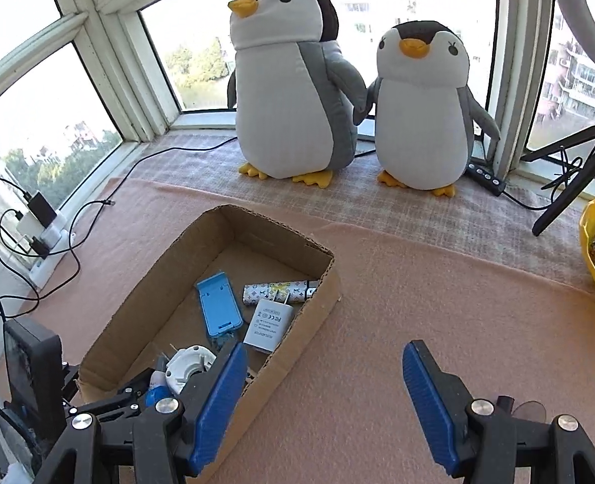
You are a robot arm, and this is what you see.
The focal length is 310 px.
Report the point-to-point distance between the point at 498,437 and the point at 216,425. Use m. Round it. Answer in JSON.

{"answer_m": 0.08}

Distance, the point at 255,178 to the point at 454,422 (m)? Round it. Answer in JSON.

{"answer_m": 0.44}

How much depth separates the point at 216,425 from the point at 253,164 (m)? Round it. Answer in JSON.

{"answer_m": 0.38}

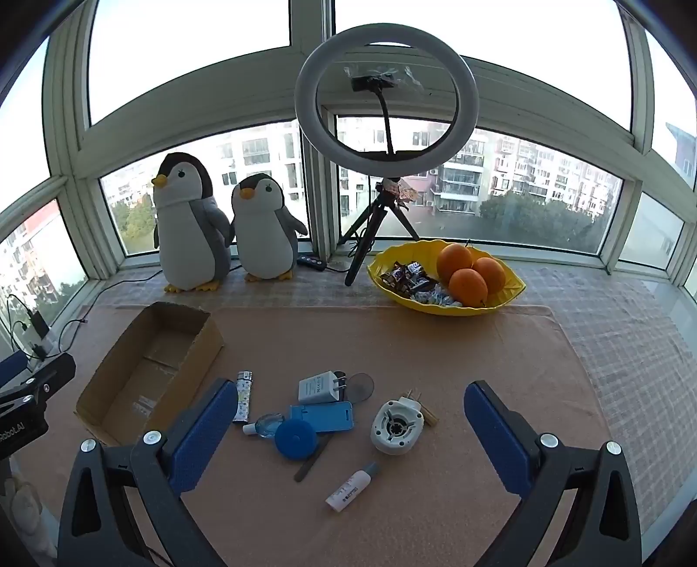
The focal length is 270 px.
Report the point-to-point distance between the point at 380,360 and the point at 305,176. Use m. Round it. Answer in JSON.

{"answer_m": 0.38}

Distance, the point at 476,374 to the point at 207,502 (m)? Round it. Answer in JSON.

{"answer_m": 0.40}

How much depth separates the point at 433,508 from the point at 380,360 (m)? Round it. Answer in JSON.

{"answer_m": 0.16}

